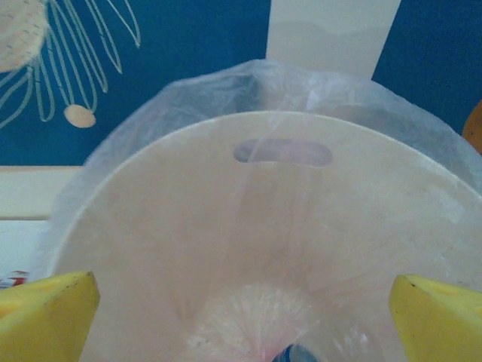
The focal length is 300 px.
Could you tell me how far to the left or right the bin seen at [151, 226] is from the fingers in centimeters? Answer: Left by 7.5 cm
How far does the hand have to reach forward to get level with the bin seen at [151, 226] in centimeters? Answer: 13.0 cm
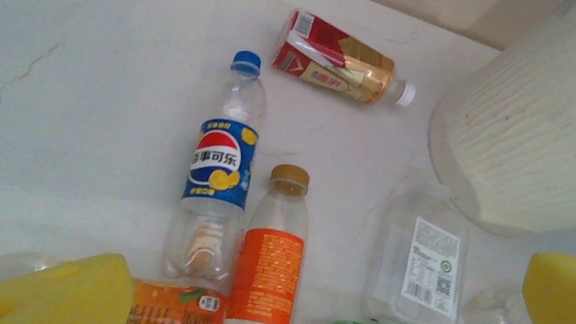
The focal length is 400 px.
Could you tell me how far to the left or right the white label seen at [425, 263] is from the fingers in centimeters? Answer: Right by 10.3 cm
How far does the hand have to reach forward to get level with the white label seen at [425, 263] in centimeters? Answer: 23.2 cm
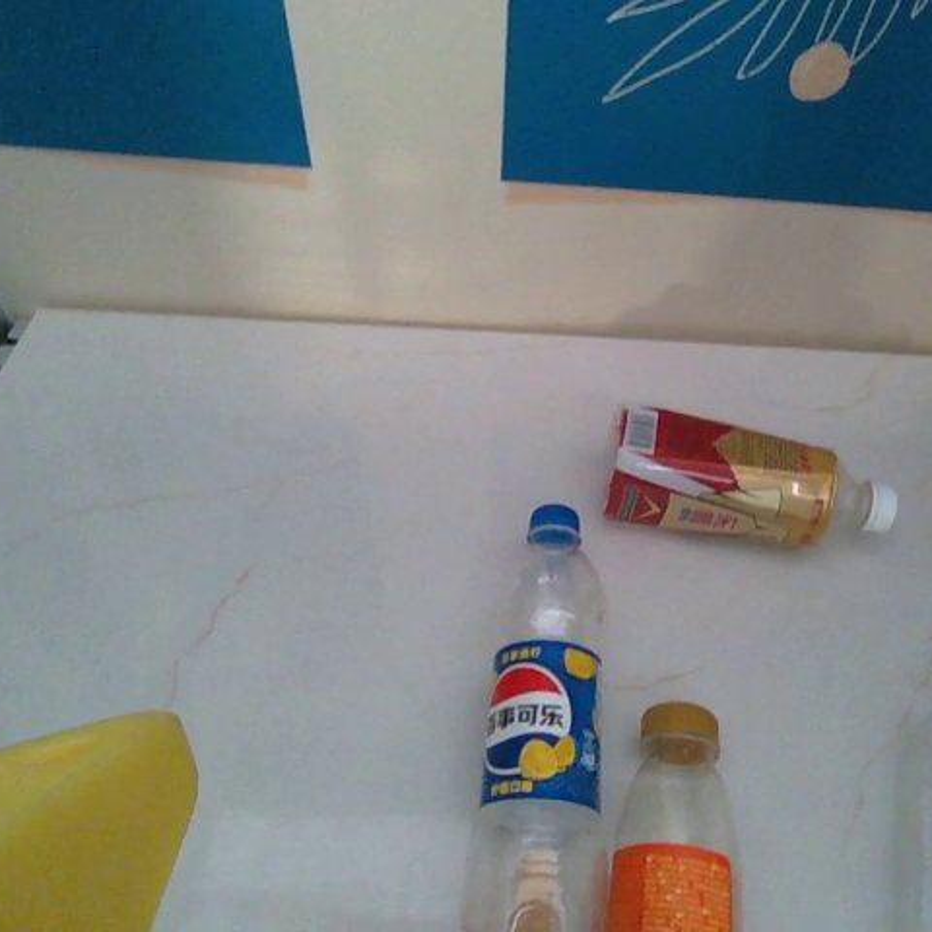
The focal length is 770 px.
Could you tell me how far to the left or right the red-and-gold bottle seen at [723, 480] is from the fingers in centimeters? Answer: Right by 9.2 cm
How far does the hand have to reach forward to get level with the blue-labelled bottle seen at [546, 719] in centimeters? Answer: 19.9 cm
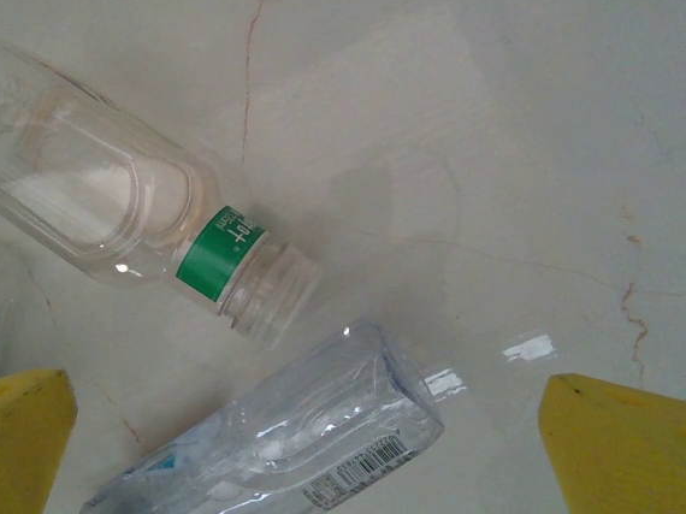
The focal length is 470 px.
Could you tell me how far to the left or right the capless green-labelled bottle seen at [98, 208] is from the fingers in centimeters? Answer: Left by 7.5 cm
How far does the hand have to reach forward to get level with the barcode seen at [360, 470] in centimeters? Answer: 4.3 cm
